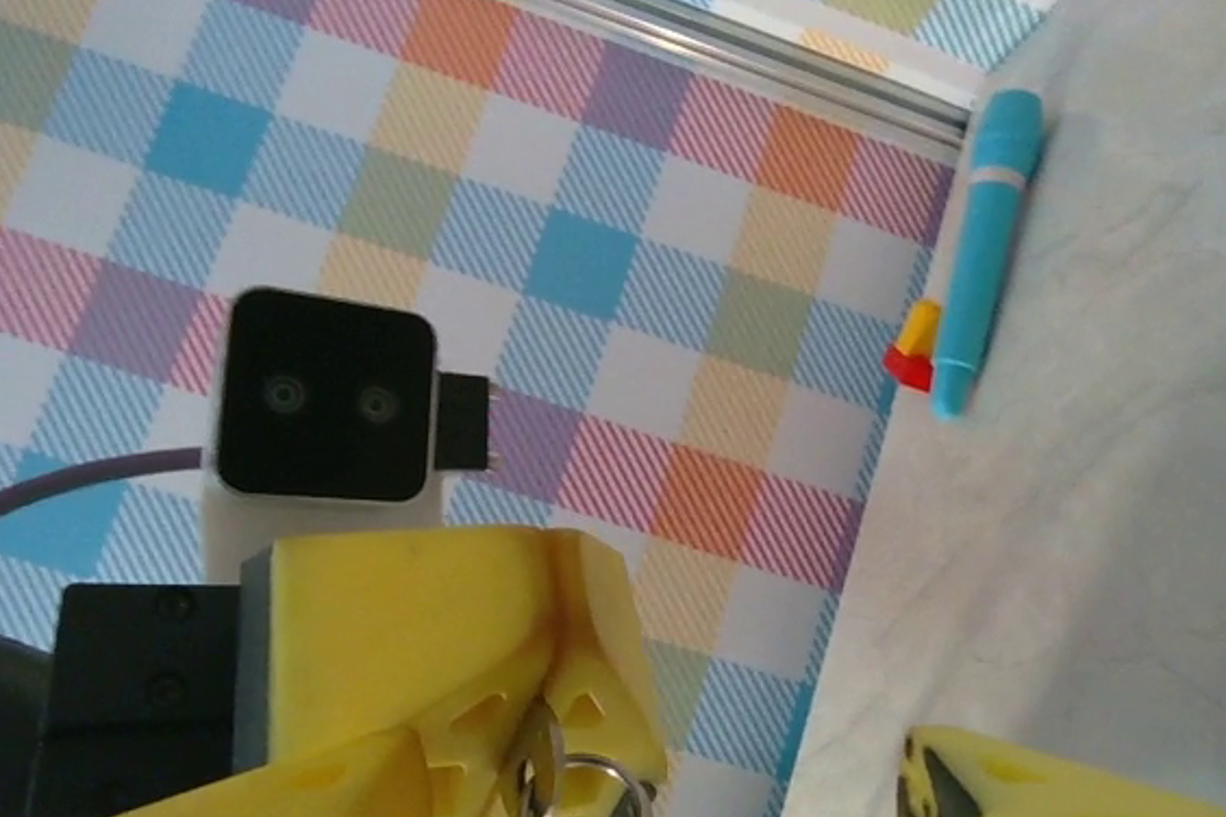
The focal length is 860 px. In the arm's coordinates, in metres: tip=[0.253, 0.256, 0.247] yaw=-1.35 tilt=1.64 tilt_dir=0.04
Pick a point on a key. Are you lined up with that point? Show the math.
Key: pixel (548, 789)
Going straight down, the gripper lands at: (662, 770)
Error right in the picture ≈ -0.008 m
Error up in the picture ≈ 0.002 m
Picture right, in the arm's axes = (cos(yaw), sin(yaw)) = (cos(-1.35), sin(-1.35)) = (0.219, -0.976)
Picture up, in the arm's axes = (-sin(yaw), cos(yaw)) = (0.976, 0.219)
Move = error right * picture right + error up * picture up = -0.008 * (0.219, -0.976) + 0.002 * (0.976, 0.219) = (0.000, 0.008) m
Goal = tip + move = (0.253, 0.256) + (0.000, 0.008) = (0.253, 0.264) m
Distance to move = sqrt(0.000^2 + 0.008^2) = 0.008 m
Lined up (within 0.02 m)? 0.008 < 0.02, so yes
